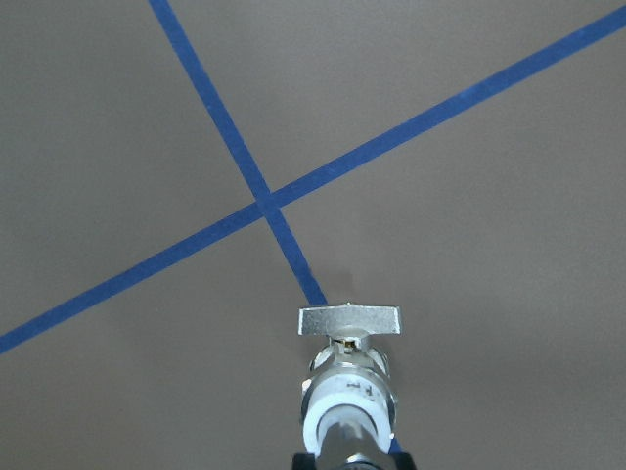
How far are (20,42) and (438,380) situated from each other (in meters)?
0.318

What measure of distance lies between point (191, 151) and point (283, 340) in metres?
0.123

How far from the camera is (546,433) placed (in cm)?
25.7

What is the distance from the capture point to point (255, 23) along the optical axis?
0.837 feet

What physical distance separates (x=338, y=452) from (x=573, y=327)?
0.179 meters

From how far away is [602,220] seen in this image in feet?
0.806

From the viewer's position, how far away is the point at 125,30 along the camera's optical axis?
0.262 meters

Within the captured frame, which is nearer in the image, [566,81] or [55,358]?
[566,81]

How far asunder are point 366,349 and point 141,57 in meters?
0.207

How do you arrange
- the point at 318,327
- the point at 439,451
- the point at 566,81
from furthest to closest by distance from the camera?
the point at 439,451
the point at 566,81
the point at 318,327

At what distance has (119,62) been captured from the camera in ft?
0.866

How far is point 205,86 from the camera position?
0.855 feet

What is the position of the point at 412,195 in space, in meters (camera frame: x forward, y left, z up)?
(0.254, -0.056, 0.022)

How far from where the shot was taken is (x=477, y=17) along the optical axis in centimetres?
24.4

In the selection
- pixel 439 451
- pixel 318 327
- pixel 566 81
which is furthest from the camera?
pixel 439 451

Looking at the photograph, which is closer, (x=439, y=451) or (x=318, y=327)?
(x=318, y=327)

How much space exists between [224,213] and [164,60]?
0.095 m

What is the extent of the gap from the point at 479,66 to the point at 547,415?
20.0cm

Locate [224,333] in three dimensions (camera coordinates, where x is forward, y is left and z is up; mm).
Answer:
(270, 53, -60)

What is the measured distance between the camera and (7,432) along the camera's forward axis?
288 mm

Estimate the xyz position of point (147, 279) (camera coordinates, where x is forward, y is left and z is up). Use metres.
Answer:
(0.272, 0.100, -0.028)

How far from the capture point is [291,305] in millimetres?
265

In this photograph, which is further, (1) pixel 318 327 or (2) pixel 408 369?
(2) pixel 408 369
